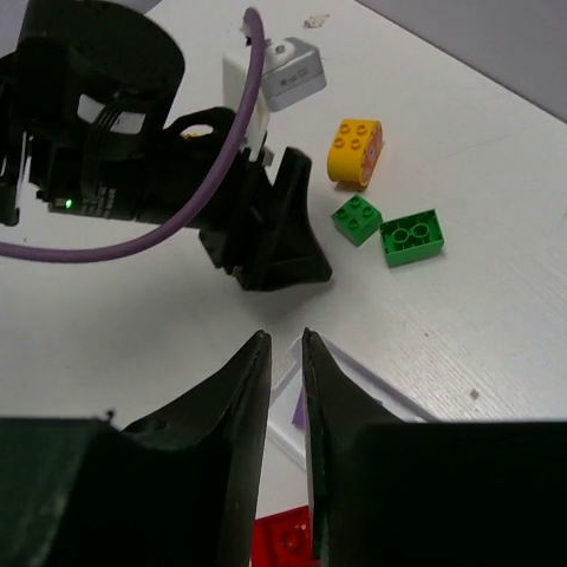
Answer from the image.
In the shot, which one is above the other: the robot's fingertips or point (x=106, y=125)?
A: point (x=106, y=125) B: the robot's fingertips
A: point (x=106, y=125)
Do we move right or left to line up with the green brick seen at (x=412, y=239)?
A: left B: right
B: right
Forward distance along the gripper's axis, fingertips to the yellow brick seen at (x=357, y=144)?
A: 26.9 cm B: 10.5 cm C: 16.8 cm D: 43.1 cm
A: 26.9 cm
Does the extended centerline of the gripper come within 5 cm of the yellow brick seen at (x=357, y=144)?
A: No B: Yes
A: No
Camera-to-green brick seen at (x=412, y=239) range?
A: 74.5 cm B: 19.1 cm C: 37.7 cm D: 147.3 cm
C: 37.7 cm
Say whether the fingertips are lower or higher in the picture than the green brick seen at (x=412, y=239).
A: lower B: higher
A: lower
